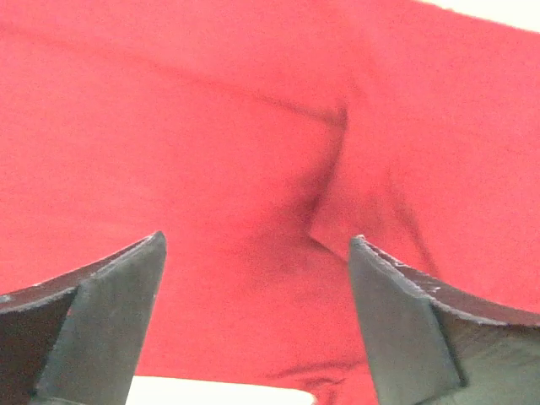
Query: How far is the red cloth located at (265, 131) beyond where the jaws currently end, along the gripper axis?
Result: 13.7 cm
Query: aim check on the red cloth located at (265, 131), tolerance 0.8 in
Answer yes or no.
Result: no
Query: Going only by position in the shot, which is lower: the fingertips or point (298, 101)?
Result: the fingertips
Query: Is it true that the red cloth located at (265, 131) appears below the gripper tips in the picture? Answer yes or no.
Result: no
